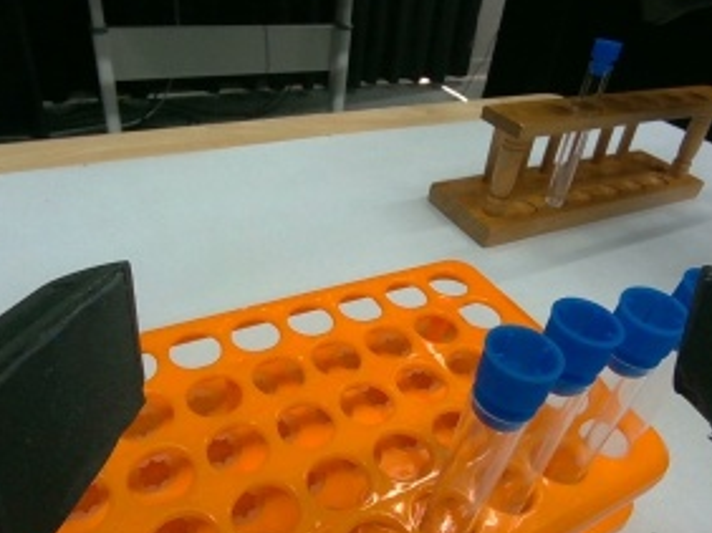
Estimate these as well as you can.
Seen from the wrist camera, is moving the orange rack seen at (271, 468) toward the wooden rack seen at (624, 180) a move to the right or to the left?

right

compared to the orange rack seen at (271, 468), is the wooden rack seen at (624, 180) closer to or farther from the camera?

farther

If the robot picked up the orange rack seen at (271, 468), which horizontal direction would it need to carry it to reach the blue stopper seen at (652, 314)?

right

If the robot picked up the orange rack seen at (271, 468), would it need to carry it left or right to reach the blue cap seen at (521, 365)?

right

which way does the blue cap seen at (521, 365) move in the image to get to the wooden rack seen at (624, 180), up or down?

up

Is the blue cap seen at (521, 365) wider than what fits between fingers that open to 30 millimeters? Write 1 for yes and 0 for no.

0

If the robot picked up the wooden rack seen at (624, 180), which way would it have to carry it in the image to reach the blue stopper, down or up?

down

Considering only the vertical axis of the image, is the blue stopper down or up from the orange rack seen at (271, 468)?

up

